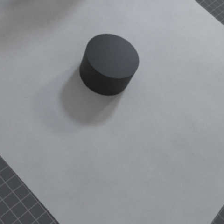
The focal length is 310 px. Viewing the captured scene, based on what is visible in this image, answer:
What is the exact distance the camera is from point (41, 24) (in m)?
0.35

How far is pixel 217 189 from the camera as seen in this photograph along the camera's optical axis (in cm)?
31.3

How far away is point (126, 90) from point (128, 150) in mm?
70

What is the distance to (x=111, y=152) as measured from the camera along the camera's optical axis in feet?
0.98

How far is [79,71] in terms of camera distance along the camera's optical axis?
0.33 metres

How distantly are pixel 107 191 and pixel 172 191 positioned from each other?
6.4 centimetres

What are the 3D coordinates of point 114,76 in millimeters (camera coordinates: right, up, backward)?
(2, 34, -301)

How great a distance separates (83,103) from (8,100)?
0.07 meters

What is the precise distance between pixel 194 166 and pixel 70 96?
0.15 m

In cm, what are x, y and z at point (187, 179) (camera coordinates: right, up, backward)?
(7.5, -6.7, -30.8)

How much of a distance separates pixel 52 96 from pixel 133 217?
0.14 metres

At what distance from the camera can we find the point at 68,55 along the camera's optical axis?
339 millimetres

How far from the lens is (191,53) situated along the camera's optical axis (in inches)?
15.66

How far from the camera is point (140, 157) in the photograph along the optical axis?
0.998 feet

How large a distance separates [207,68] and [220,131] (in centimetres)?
8.7

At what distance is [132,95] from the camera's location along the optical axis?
33.8cm

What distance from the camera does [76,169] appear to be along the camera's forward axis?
0.28m

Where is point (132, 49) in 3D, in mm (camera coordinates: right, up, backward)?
(22, 65, -325)
